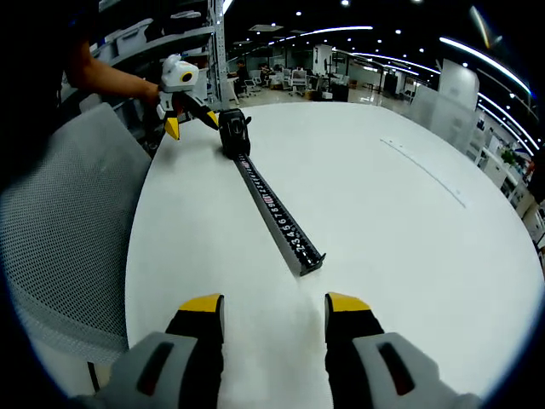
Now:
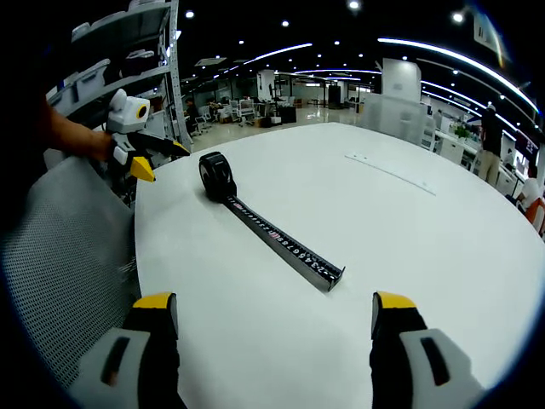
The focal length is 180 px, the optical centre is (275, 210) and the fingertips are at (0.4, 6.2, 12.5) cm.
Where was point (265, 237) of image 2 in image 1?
[258, 199]
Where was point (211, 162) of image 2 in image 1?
[228, 117]
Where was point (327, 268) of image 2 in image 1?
[307, 249]
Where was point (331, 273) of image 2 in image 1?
[309, 256]
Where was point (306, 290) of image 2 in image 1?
[277, 267]
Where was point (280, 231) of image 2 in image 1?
[275, 196]
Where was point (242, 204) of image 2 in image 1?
[250, 164]
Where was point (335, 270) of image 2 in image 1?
[315, 254]
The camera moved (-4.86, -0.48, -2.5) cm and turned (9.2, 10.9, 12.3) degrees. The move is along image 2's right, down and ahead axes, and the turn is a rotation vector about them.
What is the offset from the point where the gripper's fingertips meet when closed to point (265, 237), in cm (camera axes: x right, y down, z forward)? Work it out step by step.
Same point in image 1: (258, 199)
Lens distortion: small
Corrected for the turn = (258, 199) rotated by (-9.2, -10.9, -12.3) degrees = (224, 236)
Disparity in x = 224 − 265 = -41 px
Pixels from centre = 224 − 275 = -51 px
Depth = (focal length × move right − pixels from centre × move ahead) / disparity = (180 × (-4.86) − (-51) × (-2.5)) / (-41) = (-874.8 − 127.5) / (-41) = -1002.3 / (-41) = 24.4 cm
Right of the camera = (x − centre x) × depth / focal length = (265 − 275) × 24.4 / 180 = -1.4 cm
Down from the camera = (y − centre y) × depth / focal length = (237 − 210) × 24.4 / 180 = 3.7 cm
Offset = (right, down, depth) − fingertips = (-1.4, 3.7, 24.4) − (0.4, 6.2, 12.5) = (-1.8, -2.5, 11.9) cm
Is that point where the fingertips would close? no
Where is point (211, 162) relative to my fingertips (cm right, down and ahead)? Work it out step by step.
Same point in image 1: (228, 117)
Lens distortion: too large to triangulate
Estimated depth ≈ 30.7 cm
Right of the camera ≈ -11.7 cm
Down from the camera ≈ -8.9 cm
Offset = (right, down, depth) − fingertips = (-11.7, -8.9, 30.7) − (0.4, 6.2, 12.5) = (-12.1, -15.1, 18.2) cm
Is that point where the fingertips would close? no
